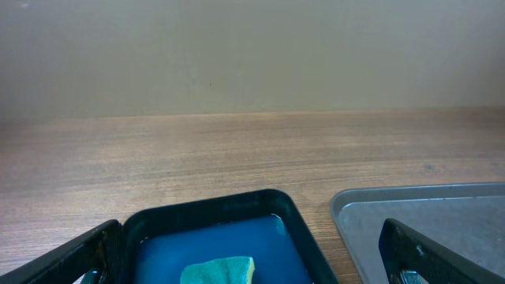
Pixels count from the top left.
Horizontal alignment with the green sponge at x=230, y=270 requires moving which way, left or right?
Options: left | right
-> left
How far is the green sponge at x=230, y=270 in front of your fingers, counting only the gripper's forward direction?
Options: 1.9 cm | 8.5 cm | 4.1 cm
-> 8.5 cm
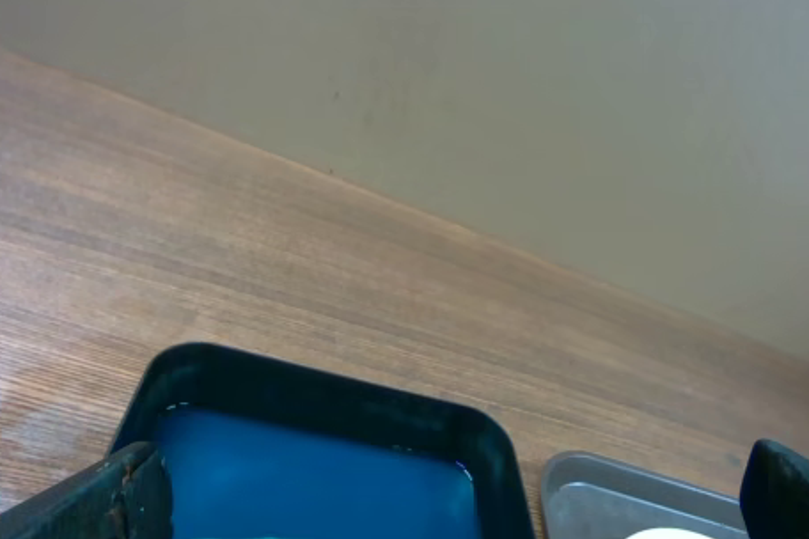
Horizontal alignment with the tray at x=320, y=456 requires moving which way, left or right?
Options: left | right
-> left
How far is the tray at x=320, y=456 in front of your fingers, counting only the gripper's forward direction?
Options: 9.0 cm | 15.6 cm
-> 15.6 cm
